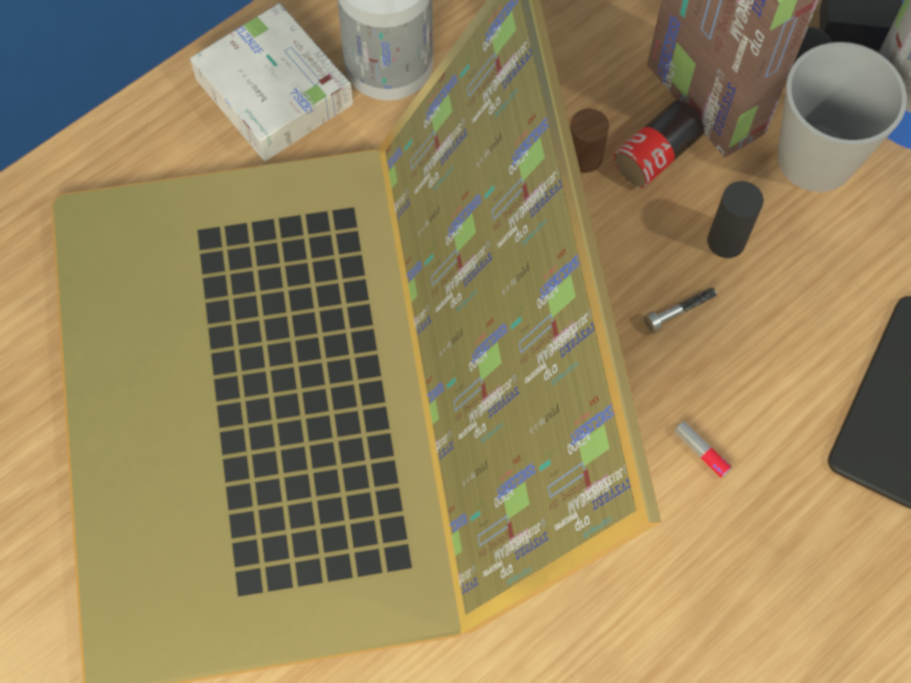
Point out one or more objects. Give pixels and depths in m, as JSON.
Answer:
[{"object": "bolt", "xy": [677, 310], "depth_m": 0.981}, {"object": "cylinder", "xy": [589, 138], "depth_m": 0.997}]

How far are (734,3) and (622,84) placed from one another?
160 millimetres

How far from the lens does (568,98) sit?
3.480 feet

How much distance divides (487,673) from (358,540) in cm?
11.7

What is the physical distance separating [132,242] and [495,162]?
28.3 centimetres

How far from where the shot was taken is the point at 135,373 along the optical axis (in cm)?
95.9

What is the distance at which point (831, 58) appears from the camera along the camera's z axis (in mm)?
987

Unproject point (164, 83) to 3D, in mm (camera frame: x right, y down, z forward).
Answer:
(-216, -191, 1063)

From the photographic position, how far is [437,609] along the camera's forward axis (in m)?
0.898

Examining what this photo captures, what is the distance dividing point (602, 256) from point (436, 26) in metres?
0.228

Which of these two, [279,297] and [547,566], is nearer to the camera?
[547,566]

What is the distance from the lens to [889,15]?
3.465 ft

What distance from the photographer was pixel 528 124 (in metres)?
0.839

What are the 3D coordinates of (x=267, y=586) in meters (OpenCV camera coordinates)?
(-0.119, 0.155, 0.903)

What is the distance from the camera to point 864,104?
100.8cm

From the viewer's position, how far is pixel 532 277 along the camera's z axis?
0.828 meters

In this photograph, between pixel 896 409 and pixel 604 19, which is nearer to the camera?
pixel 896 409

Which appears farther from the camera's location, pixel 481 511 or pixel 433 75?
pixel 433 75
